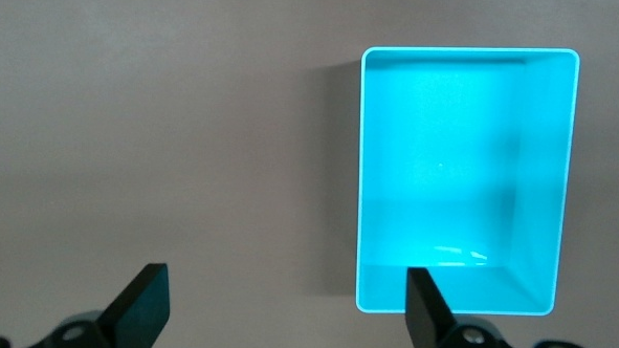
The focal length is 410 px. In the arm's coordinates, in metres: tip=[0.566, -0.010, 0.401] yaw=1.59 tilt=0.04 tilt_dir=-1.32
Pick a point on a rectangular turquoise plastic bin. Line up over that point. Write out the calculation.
Rectangular turquoise plastic bin: pixel (465, 134)
Spot straight below the gripper: (319, 132)
Error right in the picture: about 0.201 m
Error up in the picture: about -0.004 m
Picture right, in the arm's axes = (cos(yaw), sin(yaw)) = (cos(1.59), sin(1.59)) = (-0.019, 1.000)
Picture up, in the arm's axes = (-sin(yaw), cos(yaw)) = (-1.000, -0.019)
Move = error right * picture right + error up * picture up = 0.201 * (-0.019, 1.000) + (-0.004) * (-1.000, -0.019) = (0.000, 0.201) m
Goal = tip + move = (0.566, -0.010) + (0.000, 0.201) = (0.566, 0.191) m
Distance to move = sqrt(0.000^2 + 0.201^2) = 0.201 m
Lined up already (within 0.02 m)? 0.201 >= 0.02, so no
